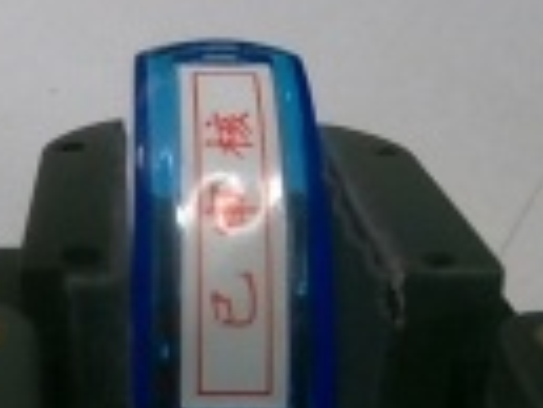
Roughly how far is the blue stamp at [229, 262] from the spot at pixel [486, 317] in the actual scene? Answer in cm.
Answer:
approximately 2.6 cm
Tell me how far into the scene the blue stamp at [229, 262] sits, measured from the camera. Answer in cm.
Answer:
approximately 9.4 cm
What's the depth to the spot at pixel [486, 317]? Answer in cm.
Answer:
approximately 8.6 cm
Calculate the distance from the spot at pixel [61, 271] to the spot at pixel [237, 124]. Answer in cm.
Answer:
approximately 2.9 cm
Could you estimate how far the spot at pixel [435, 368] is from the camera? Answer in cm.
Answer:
approximately 8.7 cm
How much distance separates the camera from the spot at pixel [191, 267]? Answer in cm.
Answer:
approximately 9.3 cm
